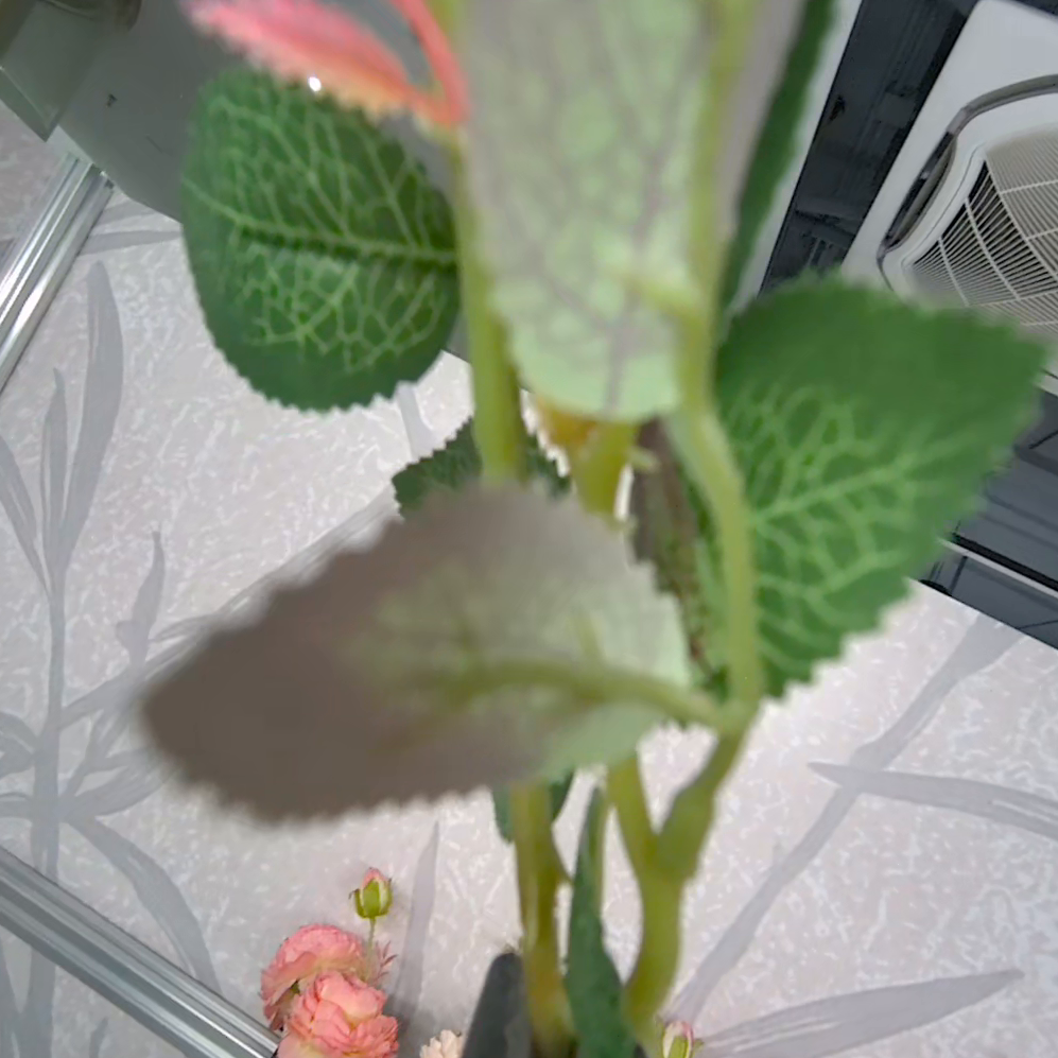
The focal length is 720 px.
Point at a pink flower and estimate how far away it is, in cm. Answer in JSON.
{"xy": [340, 1041], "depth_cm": 45.1}
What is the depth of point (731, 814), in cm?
58.0
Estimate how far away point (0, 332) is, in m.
0.672
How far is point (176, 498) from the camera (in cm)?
65.9
